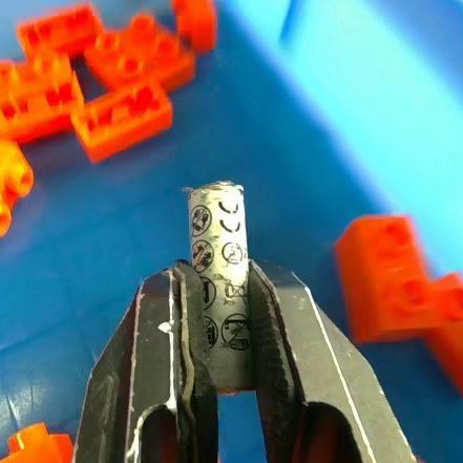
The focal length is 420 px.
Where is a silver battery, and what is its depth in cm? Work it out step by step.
Position in the image: (219, 252)
Edges: (215, 183), (227, 390)
Size in pixels = sqrt((227 - 215)^2 + (390 - 183)^2) = 207 px
Physical size ≈ 4.5 cm
Depth = focal length * physical size / size in pixels = 420 * 4.5 / 207 = 9.1 cm
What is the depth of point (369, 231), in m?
0.12
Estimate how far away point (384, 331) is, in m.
0.11
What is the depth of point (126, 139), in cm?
14.8
